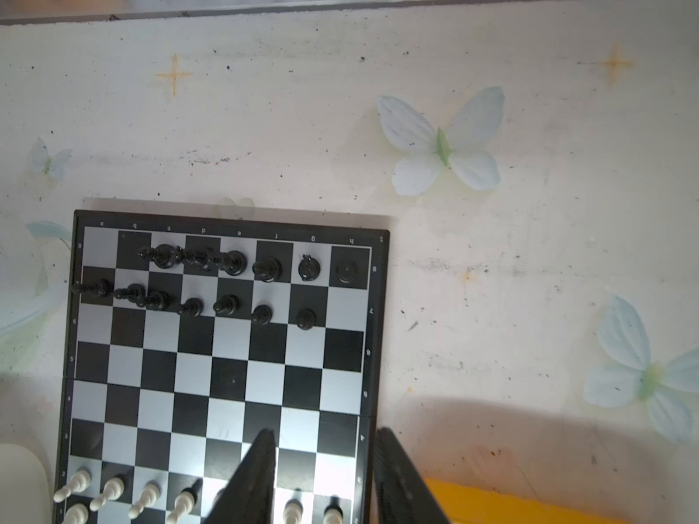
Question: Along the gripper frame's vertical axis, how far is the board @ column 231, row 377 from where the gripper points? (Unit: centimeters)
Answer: It's 9.6 cm down in the gripper's frame.

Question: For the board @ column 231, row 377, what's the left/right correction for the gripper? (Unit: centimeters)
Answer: Roughly 7.7 cm left for the board @ column 231, row 377.

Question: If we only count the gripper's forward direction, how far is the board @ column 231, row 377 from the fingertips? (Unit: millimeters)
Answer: About 127 mm along the axis.

